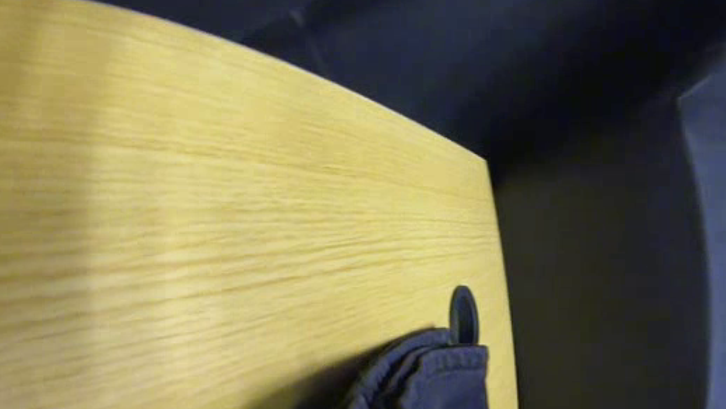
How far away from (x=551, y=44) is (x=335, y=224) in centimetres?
32.9

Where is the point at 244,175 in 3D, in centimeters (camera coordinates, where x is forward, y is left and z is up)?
(14.7, 3.9, 1.2)

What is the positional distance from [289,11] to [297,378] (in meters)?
0.45

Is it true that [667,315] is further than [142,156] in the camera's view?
Yes

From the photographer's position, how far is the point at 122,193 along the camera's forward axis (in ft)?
0.35

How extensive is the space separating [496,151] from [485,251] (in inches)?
4.60

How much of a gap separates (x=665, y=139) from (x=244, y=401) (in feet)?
1.19

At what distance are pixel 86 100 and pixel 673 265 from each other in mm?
384

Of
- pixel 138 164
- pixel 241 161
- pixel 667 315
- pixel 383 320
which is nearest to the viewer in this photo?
pixel 138 164

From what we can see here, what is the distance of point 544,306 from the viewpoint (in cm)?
36.5

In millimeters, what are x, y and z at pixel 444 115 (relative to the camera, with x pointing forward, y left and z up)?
(444, -81, 105)

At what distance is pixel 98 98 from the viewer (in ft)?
0.34

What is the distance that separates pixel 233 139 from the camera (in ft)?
0.48

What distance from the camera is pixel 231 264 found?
0.13 m

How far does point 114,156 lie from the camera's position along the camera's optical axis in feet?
0.35

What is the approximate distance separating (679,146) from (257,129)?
1.058 ft

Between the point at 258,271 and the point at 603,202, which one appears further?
the point at 603,202

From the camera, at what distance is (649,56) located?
0.32 meters

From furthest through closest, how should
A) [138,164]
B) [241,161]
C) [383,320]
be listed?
[383,320] → [241,161] → [138,164]

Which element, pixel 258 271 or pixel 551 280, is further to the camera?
pixel 551 280

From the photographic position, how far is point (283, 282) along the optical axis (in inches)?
6.00

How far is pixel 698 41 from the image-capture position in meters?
0.28

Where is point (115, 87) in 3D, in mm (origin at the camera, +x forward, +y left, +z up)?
(110, 69, 41)
